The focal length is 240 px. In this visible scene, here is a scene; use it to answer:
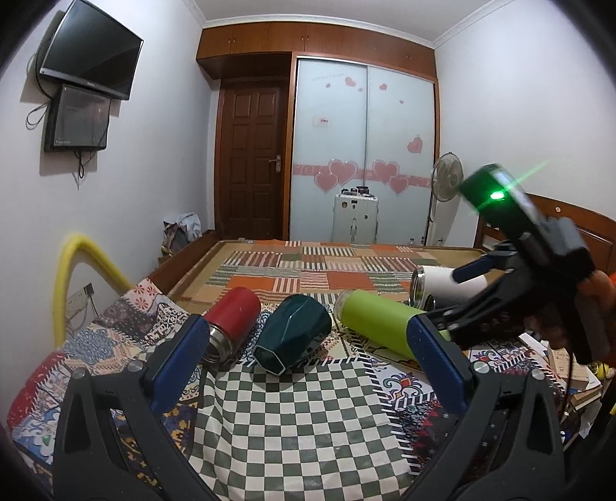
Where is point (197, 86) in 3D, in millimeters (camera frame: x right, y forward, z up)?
(-1185, 1888, 1735)

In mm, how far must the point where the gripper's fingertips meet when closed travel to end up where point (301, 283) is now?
784

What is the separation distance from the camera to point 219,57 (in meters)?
1.684

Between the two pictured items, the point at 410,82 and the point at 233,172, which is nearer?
the point at 410,82

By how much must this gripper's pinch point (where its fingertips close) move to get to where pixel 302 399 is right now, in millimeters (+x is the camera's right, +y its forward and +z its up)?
(-6, 80, -122)

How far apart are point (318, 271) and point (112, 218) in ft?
4.016

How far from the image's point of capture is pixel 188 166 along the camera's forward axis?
208.4 centimetres

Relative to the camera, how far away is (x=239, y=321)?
0.894 ft

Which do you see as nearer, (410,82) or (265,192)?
(410,82)

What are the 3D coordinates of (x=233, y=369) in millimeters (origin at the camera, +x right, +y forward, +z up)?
(-89, 245, -143)

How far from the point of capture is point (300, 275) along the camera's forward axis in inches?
38.89

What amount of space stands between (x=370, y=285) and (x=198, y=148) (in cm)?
235.4

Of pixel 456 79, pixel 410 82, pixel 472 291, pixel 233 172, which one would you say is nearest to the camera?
pixel 472 291

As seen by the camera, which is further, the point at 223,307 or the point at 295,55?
the point at 295,55

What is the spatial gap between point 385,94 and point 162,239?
246.7cm

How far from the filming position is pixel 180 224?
5.557ft

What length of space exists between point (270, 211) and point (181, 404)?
2730 millimetres

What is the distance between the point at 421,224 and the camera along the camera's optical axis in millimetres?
2303

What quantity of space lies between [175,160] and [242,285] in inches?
63.55

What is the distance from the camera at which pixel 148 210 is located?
1440 millimetres

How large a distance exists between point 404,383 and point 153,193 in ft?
6.211

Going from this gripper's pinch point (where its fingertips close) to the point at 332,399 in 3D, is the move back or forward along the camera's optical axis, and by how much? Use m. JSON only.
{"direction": "forward", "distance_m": 0.080}

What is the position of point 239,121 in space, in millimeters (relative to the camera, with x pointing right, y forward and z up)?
(-833, 2474, 1531)

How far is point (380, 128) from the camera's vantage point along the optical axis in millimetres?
2018

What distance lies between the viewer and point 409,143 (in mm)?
2060

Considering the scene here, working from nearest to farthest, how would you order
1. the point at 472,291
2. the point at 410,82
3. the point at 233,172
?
the point at 472,291 → the point at 410,82 → the point at 233,172

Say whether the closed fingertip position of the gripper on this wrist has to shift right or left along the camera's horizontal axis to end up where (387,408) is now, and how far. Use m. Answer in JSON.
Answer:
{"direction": "right", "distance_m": 0.081}
